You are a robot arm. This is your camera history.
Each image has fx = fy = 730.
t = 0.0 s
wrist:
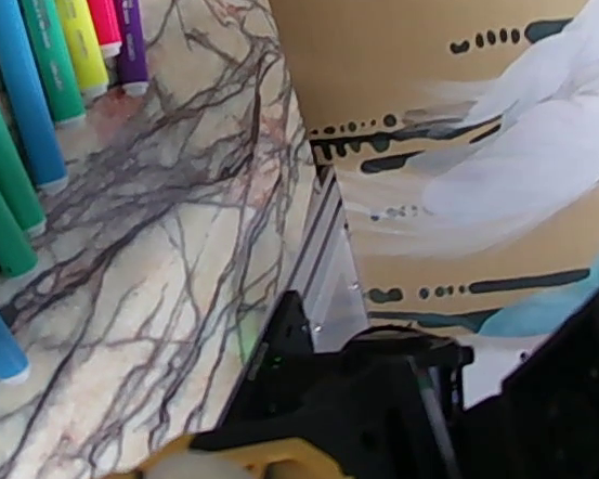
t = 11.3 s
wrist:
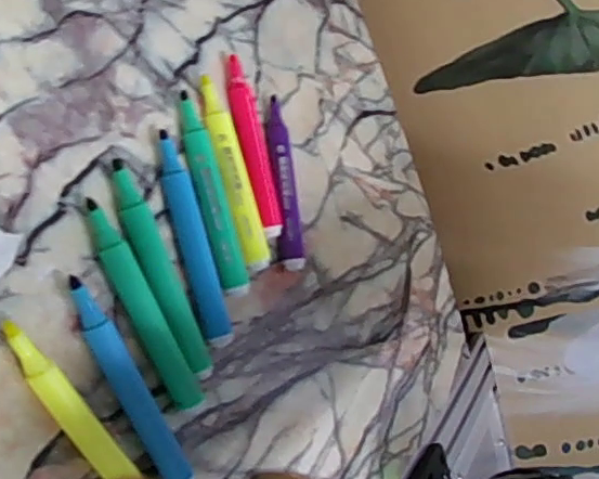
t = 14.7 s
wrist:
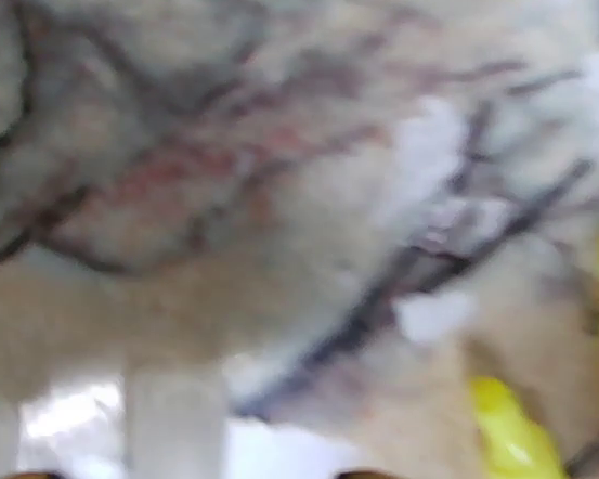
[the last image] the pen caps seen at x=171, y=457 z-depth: 119 mm
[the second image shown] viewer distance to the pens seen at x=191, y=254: 388 mm
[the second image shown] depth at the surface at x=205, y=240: 392 mm
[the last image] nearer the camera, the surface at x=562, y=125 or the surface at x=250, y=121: the surface at x=250, y=121
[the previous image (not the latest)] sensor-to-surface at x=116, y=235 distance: 338 mm
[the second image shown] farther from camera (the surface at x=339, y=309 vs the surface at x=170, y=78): the surface at x=339, y=309
